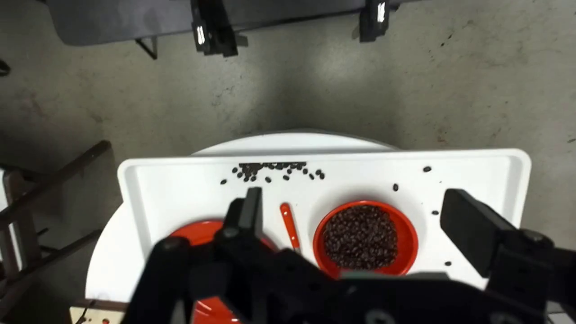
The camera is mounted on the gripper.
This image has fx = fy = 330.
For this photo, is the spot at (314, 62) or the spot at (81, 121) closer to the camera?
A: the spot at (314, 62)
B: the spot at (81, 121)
A
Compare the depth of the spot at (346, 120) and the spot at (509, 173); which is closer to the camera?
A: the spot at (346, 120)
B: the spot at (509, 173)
B
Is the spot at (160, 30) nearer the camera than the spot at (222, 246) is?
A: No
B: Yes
A
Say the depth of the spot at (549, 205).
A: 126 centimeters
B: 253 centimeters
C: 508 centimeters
A
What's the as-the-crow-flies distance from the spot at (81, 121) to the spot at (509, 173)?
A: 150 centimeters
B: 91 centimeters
A
